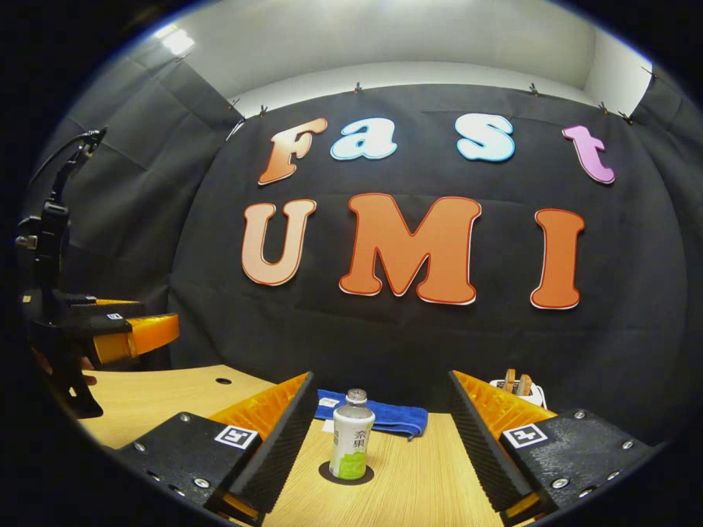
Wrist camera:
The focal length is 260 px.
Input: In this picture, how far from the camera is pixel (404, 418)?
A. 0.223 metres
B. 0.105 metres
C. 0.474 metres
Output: C
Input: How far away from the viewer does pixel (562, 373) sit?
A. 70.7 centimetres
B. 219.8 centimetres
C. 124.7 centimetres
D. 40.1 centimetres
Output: D
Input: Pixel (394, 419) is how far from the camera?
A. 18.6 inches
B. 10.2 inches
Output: A
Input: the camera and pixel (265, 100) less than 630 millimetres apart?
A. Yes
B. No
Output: B
